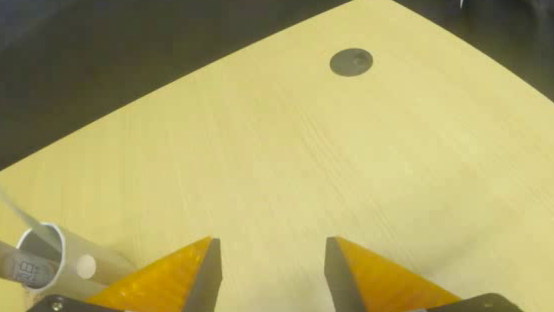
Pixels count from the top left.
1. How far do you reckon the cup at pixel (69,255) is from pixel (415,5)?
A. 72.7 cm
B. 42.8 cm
A.
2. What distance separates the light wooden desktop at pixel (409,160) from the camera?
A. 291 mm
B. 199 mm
A.
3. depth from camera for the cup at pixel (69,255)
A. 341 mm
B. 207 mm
B.
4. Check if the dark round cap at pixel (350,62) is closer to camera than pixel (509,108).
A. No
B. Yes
A.
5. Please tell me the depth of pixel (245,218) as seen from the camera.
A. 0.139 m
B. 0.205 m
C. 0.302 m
C.
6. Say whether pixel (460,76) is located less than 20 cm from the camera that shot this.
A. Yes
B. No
B.
